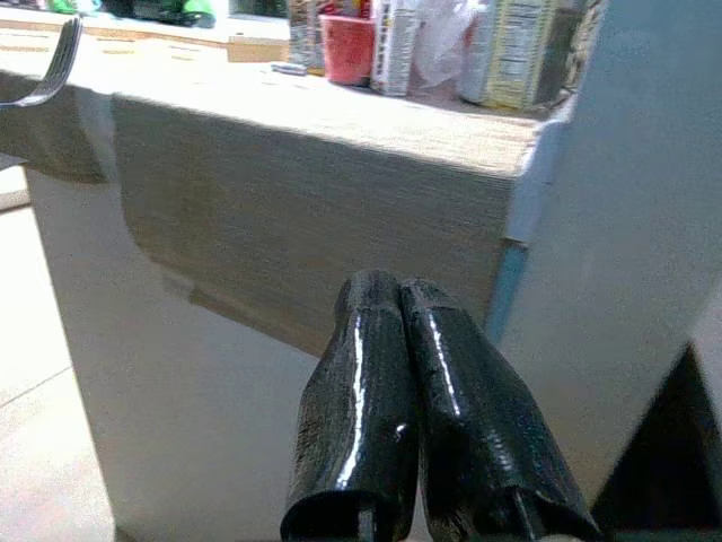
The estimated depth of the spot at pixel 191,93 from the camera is 16.3 in.
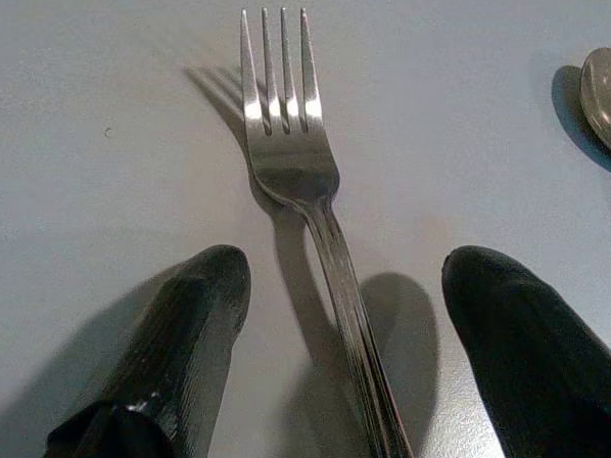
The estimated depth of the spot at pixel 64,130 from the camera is 4.7 in.
